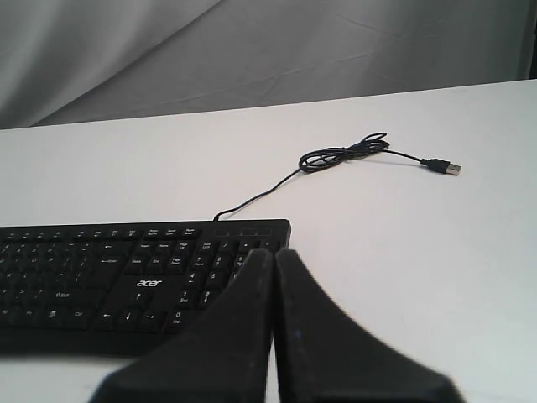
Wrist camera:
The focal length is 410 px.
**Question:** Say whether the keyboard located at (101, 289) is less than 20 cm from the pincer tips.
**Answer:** nope

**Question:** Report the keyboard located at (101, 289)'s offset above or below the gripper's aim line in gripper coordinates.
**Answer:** 13.8 cm down

